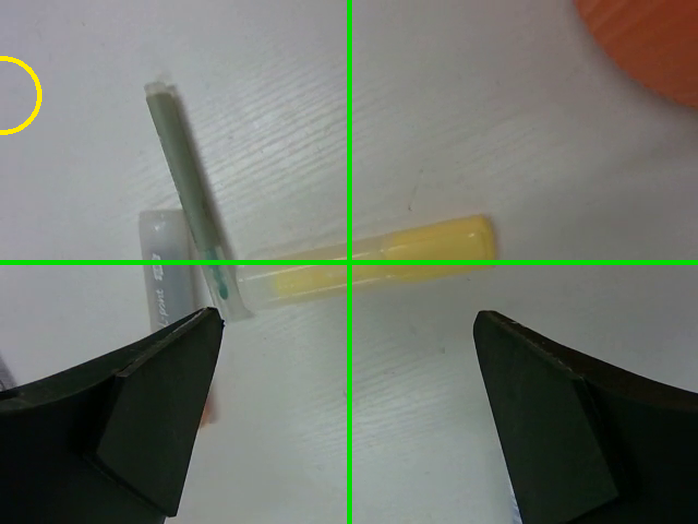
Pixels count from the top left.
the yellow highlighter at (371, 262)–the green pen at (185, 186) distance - 9.6 centimetres
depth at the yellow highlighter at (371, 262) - 19.4 centimetres
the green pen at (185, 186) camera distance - 20.5 centimetres
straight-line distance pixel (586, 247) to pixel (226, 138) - 16.8 centimetres
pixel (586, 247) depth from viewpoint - 18.1 centimetres
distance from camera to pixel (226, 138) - 20.3 centimetres
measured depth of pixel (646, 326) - 18.3 centimetres
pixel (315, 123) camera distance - 19.4 centimetres
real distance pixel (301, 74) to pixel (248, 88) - 2.6 centimetres
